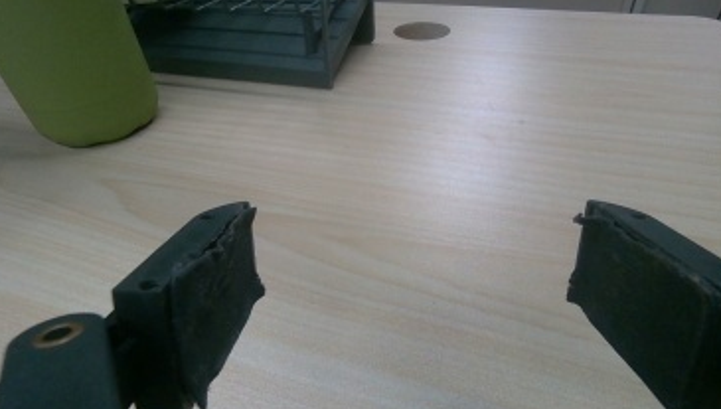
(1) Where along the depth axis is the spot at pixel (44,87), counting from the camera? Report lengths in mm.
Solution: approx. 227 millimetres
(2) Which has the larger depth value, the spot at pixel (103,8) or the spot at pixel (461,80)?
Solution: the spot at pixel (461,80)
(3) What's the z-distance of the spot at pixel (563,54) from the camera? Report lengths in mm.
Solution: approx. 320 millimetres
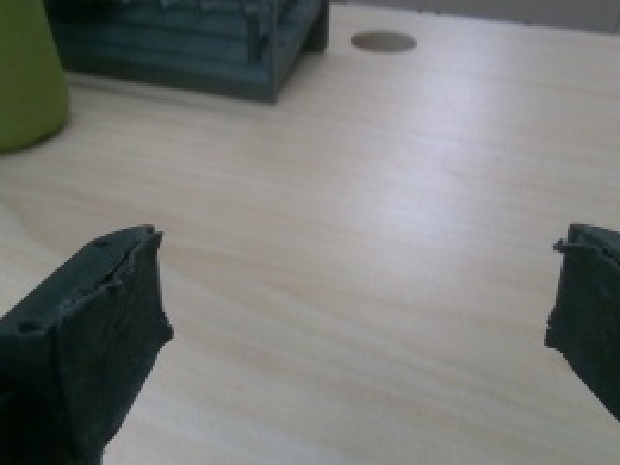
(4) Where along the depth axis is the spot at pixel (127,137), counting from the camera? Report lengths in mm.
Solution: approx. 268 millimetres
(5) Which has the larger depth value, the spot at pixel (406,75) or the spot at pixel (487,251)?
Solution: the spot at pixel (406,75)
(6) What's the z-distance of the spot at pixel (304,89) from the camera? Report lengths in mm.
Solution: approx. 318 millimetres
